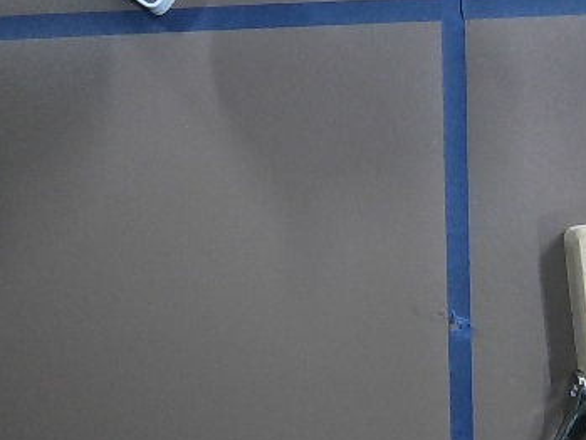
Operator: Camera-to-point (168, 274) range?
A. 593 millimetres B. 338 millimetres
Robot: B. 338 millimetres
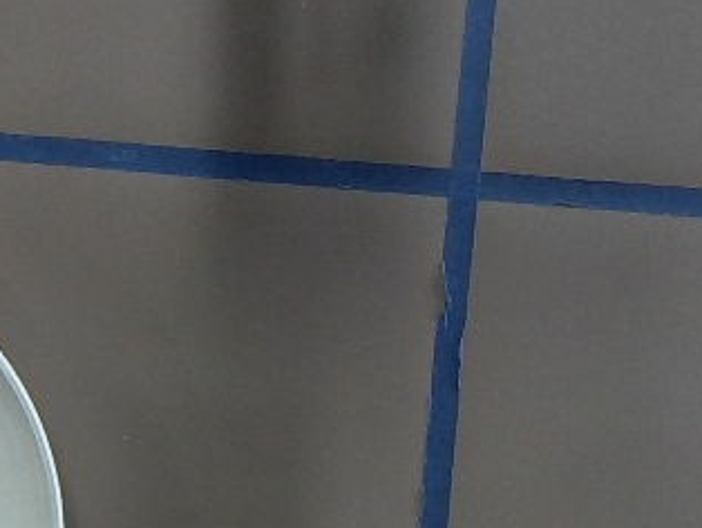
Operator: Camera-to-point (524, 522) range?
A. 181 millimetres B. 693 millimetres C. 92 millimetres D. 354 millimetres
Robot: D. 354 millimetres
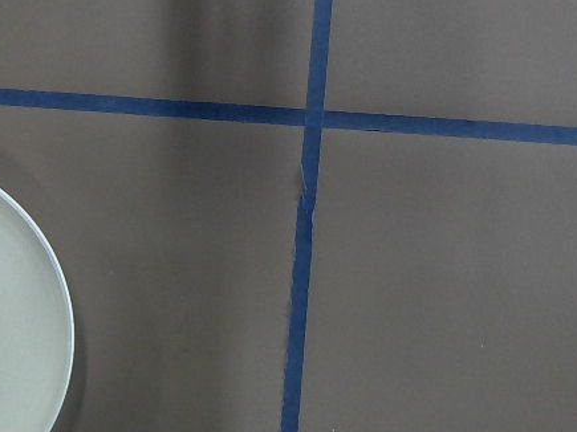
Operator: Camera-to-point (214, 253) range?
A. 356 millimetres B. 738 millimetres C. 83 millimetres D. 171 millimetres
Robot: A. 356 millimetres
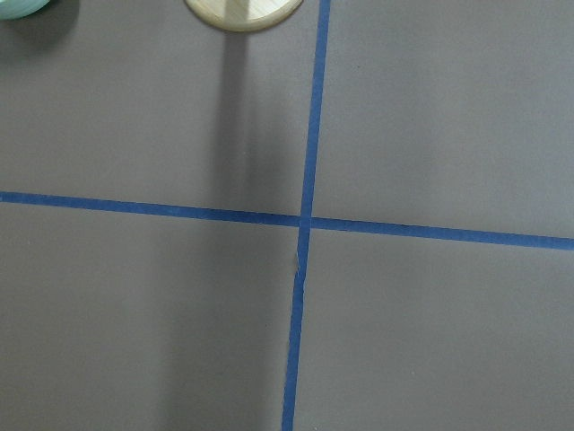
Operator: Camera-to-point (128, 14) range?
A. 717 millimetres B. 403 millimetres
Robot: B. 403 millimetres
